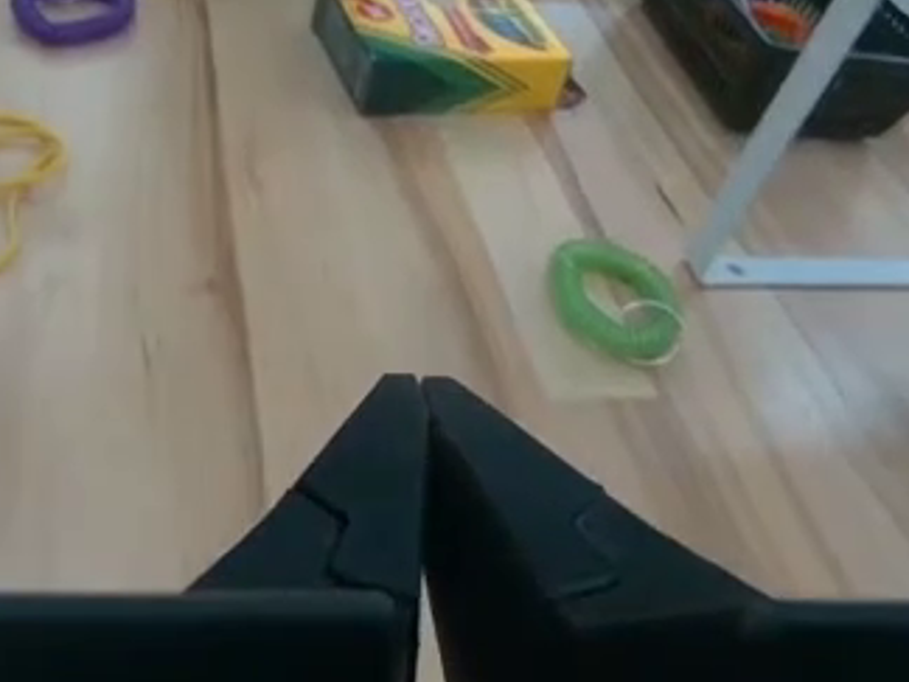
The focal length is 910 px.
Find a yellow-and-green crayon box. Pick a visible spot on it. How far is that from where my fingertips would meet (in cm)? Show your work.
Where the fingertips would meet: pixel (434, 411), depth ≈ 10.9 cm
Yellow-and-green crayon box: pixel (444, 43), depth ≈ 38.6 cm
Ahead = object depth - fingertip depth = 38.6 - 10.9 = 27.7 cm
Right of the fingertips ≈ 3.1 cm
Down from the fingertips ≈ -10.9 cm
Total distance = sqrt(ahead^2 + right^2 + down^2) = sqrt(27.7^2 + 3.1^2 + (-10.9)^2) = 29.9 cm
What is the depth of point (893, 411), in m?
0.316
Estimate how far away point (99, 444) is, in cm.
25.0
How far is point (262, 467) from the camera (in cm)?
25.4
